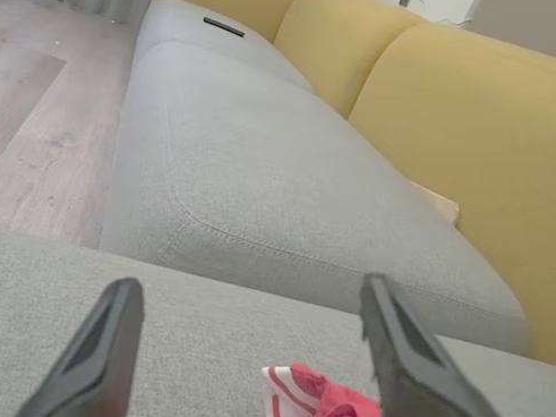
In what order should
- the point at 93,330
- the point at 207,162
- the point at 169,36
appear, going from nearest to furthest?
the point at 93,330
the point at 207,162
the point at 169,36

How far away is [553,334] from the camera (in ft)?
2.607

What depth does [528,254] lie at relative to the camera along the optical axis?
0.886 m

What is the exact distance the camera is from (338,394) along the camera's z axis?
0.257 m

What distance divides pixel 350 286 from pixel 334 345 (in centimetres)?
25.7

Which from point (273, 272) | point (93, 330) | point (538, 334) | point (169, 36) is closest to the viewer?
point (93, 330)

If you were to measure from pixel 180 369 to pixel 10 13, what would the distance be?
273.2 cm

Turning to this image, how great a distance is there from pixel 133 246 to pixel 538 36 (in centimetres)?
134.9

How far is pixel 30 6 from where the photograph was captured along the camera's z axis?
2850 mm

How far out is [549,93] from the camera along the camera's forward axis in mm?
998

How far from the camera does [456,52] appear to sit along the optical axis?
1.323m

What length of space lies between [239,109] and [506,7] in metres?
1.129

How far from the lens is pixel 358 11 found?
6.285 feet

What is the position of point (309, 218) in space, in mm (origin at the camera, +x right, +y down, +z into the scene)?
(38, 12, 683)

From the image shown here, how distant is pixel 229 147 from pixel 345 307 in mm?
286

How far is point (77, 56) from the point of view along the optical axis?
7.672 ft

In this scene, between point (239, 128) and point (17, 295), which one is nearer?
point (17, 295)

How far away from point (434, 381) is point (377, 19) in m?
1.831

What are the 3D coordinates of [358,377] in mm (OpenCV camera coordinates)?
(53, 112, 362)

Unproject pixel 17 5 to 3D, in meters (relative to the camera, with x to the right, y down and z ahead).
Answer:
(-1.320, -1.031, 2.785)

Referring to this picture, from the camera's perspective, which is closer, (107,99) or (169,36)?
(169,36)

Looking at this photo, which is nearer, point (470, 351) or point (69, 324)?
point (69, 324)

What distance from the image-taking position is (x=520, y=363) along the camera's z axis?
52.6 centimetres
